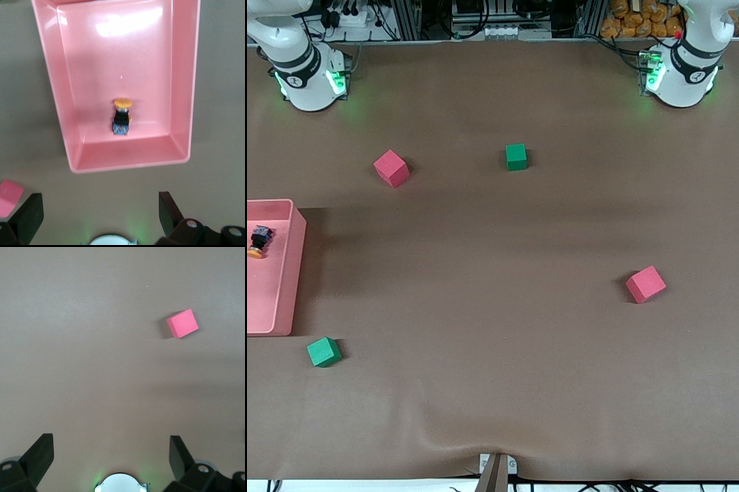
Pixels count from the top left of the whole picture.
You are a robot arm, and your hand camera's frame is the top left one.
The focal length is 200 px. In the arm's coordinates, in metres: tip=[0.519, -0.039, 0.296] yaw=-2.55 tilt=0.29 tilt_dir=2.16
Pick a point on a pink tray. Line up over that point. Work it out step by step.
Pink tray: at (182, 82)
Going straight down, the gripper lands at: (107, 96)
Offset right in the image ≈ 0.144 m
Offset up in the image ≈ 0.042 m
Image right, in the arm's axes = (cos(yaw), sin(yaw)) = (cos(-2.55), sin(-2.55)) = (-0.830, -0.558)
Image up, in the arm's axes = (-sin(yaw), cos(yaw)) = (0.558, -0.830)
Move = offset right × image right + offset up × image up = 0.144 × (-0.830, -0.558) + 0.042 × (0.558, -0.830) = (-0.096, -0.115) m
Goal = tip + move = (0.519, -0.039) + (-0.096, -0.115) = (0.423, -0.154) m
Length of the move = √((-0.096)² + (-0.115)²) = 0.150 m
Lined up already (within 0.02 m)? 0.150 ≥ 0.02, so no
